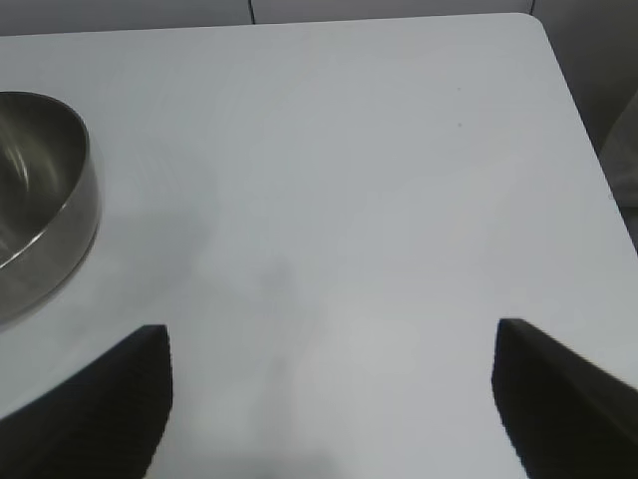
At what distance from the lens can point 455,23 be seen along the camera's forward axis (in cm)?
64.3

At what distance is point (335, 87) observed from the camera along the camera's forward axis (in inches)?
22.07

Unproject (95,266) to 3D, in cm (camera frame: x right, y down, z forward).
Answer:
(-17.8, 3.0, 40.4)

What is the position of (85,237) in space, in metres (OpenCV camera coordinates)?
(-0.182, 0.007, 0.395)

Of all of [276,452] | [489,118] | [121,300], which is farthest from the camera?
[489,118]

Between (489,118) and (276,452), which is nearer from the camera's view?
(276,452)

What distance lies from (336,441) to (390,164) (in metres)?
0.258

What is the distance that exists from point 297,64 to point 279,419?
408 millimetres

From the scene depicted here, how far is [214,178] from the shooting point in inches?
18.52

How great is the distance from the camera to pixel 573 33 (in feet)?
2.206

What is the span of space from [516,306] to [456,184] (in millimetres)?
130

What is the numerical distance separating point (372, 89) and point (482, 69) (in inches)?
5.09

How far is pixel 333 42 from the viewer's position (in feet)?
2.034

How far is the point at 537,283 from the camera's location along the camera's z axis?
393mm

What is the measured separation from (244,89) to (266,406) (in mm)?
355

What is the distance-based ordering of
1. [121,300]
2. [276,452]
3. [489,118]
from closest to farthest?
[276,452] < [121,300] < [489,118]

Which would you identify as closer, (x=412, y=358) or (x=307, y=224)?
(x=412, y=358)

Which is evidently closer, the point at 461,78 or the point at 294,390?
the point at 294,390

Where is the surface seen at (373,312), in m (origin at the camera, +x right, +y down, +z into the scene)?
(0.038, 0.062, 0.377)

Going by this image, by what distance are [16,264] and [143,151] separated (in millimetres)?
196

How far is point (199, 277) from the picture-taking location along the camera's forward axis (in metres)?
0.397

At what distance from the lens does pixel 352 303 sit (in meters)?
0.382

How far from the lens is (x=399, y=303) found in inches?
15.05
